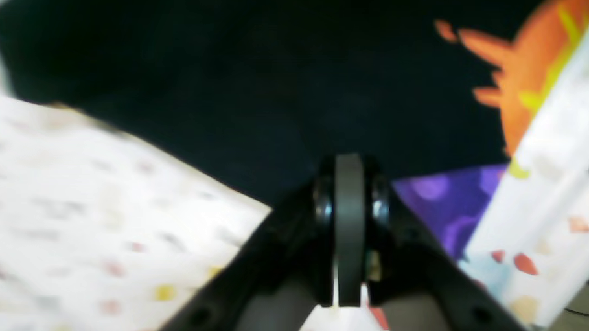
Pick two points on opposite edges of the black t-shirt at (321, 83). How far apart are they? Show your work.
Physical span ≈ 25.2 cm
Edge pixels: (10, 83), (490, 83)
Span in the image = 490 − 10 = 480 px
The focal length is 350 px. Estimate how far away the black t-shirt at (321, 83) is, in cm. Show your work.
Depth = focal length × physical span / span in the image = 350 × 25.2 / 480 = 18.4 cm
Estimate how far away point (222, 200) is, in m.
0.183
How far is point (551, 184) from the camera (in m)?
0.158
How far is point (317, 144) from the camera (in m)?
0.177
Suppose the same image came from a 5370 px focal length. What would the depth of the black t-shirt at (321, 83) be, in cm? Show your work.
Depth = focal length × physical span / span in the image = 5370 × 25.2 / 480 = 281.9 cm
